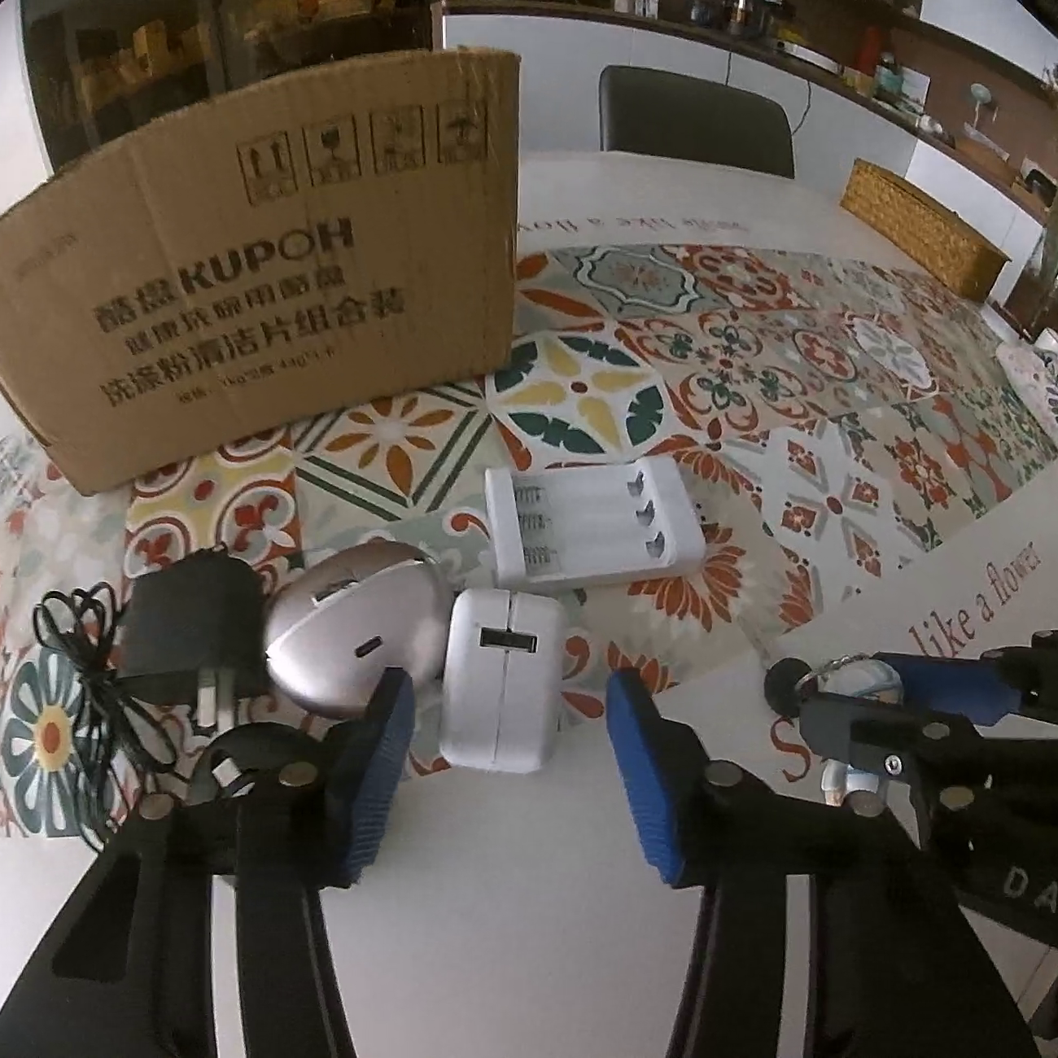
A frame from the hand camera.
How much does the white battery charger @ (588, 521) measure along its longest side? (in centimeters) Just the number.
7.4

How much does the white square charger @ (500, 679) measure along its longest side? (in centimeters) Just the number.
4.4

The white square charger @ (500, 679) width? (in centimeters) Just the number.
2.8

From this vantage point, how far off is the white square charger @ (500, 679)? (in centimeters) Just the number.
11.4

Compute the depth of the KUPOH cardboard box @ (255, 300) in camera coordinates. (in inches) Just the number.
5.8

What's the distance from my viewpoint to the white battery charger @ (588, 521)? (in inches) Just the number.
7.0

